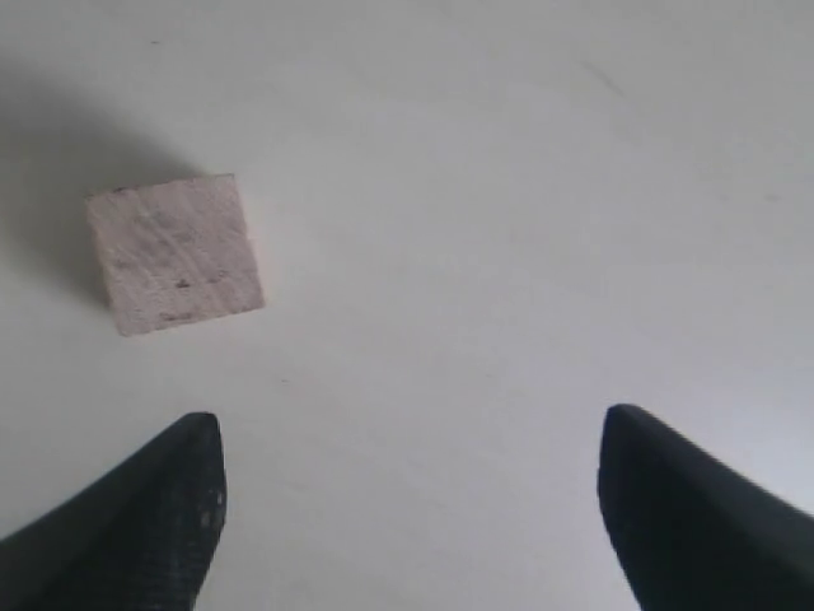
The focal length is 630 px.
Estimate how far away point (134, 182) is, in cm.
25.8
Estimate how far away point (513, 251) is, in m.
0.31
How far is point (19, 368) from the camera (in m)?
0.25
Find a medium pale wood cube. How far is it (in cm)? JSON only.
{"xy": [176, 257], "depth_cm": 21.5}
